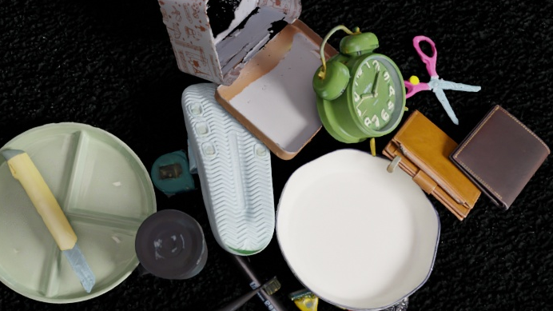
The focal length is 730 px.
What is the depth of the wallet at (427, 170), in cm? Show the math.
Edges: (398, 130), (477, 200)
Real size across the view ~ 13.3 cm
Size in the image = sqrt((477 - 398)**2 + (200 - 130)**2) = 106 px
Depth = focal length * real size / size in the image = 730 * 13.3 / 106 = 91.6 cm
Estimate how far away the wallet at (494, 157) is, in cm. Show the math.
Edges: (472, 130), (529, 181)
Real size across the view ~ 9.9 cm
Size in the image = sqrt((529 - 472)**2 + (181 - 130)**2) = 76 px
Depth = focal length * real size / size in the image = 730 * 9.9 / 76 = 95.1 cm
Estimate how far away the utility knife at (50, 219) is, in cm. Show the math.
Edges: (7, 148), (94, 286)
Real size across the view ~ 20.0 cm
Size in the image = sqrt((94 - 7)**2 + (286 - 148)**2) = 163 px
Depth = focal length * real size / size in the image = 730 * 20.0 / 163 = 89.6 cm
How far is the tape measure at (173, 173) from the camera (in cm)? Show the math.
Edges: (165, 153), (176, 194)
Real size across the view ~ 5.4 cm
Size in the image = sqrt((176 - 165)**2 + (194 - 153)**2) = 42 px
Depth = focal length * real size / size in the image = 730 * 5.4 / 42 = 93.9 cm
